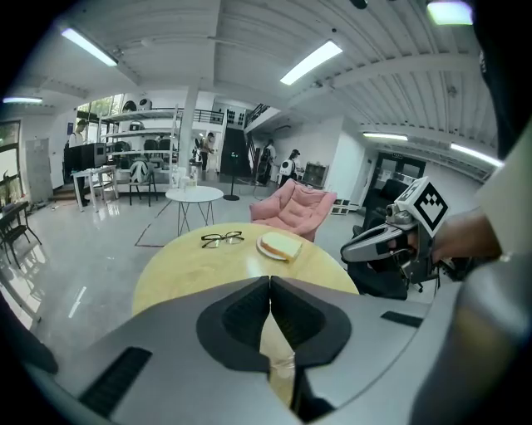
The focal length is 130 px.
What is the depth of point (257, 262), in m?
0.355
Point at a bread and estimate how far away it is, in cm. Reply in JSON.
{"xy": [278, 244], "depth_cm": 41.2}
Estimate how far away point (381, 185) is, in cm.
369.7
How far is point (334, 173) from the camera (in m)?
3.269
